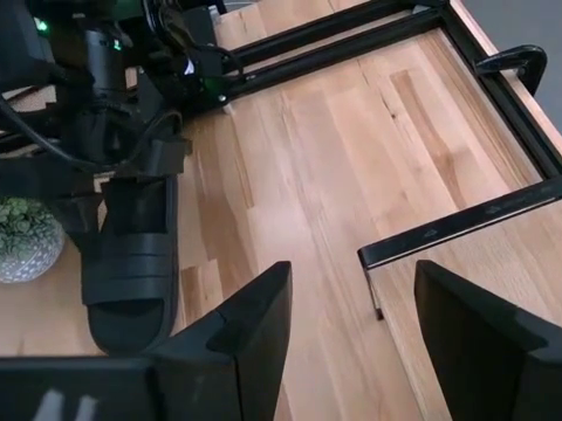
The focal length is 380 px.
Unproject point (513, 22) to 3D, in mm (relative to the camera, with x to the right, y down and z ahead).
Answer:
(973, -789, 1490)

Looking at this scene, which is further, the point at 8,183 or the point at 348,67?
the point at 348,67

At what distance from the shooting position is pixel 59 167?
0.32 metres

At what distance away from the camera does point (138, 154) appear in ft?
1.14

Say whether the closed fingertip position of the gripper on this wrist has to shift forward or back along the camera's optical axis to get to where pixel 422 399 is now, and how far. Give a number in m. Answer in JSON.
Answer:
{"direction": "forward", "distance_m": 0.093}

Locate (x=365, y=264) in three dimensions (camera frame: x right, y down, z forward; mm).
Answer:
(50, 31, 217)

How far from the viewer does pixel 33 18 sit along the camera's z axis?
0.26m

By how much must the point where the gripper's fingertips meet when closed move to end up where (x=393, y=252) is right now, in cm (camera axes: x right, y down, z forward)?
(4.4, 0.6, 11.1)

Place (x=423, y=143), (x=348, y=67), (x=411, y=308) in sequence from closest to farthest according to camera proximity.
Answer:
(x=411, y=308), (x=423, y=143), (x=348, y=67)

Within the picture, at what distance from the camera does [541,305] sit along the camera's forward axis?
0.20 meters

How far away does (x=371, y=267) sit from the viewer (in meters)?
0.22

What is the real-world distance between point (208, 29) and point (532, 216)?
0.51 m

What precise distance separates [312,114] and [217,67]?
0.485 feet

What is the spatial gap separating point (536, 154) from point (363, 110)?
20.4cm

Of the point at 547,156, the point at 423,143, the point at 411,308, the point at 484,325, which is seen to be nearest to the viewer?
the point at 484,325

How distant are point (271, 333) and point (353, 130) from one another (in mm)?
416

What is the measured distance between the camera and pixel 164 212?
1.429ft

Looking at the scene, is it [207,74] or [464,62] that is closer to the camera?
[464,62]

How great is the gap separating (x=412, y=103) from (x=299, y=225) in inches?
8.20

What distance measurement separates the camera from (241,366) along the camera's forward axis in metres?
0.06

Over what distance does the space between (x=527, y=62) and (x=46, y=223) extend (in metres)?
0.57

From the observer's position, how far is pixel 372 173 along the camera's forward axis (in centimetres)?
43.2

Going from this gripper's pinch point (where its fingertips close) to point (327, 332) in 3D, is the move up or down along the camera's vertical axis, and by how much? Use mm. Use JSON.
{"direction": "down", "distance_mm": 102}

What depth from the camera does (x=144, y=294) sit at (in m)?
0.39

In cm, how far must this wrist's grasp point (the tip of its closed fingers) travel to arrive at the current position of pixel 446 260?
14.4

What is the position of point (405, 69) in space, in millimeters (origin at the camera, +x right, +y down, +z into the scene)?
(164, -185, 482)
